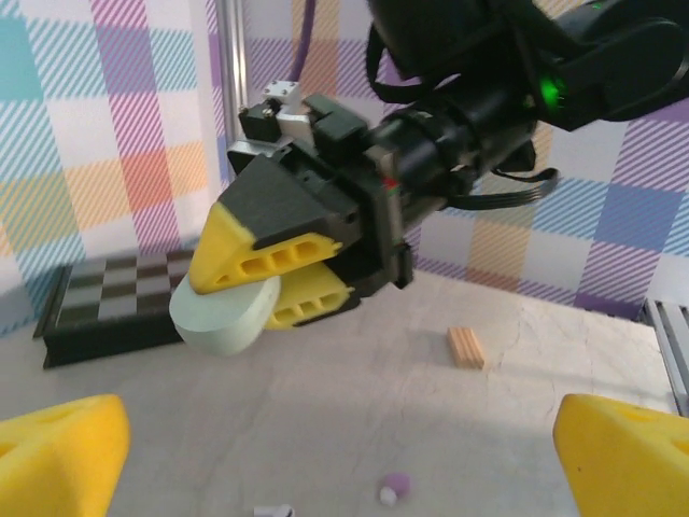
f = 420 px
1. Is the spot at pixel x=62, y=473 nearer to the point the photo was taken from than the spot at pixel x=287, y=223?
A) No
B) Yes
B
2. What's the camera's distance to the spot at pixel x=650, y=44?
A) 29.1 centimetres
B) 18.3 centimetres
B
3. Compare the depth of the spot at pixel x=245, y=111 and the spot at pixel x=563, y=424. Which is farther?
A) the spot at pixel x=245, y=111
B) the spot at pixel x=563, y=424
A
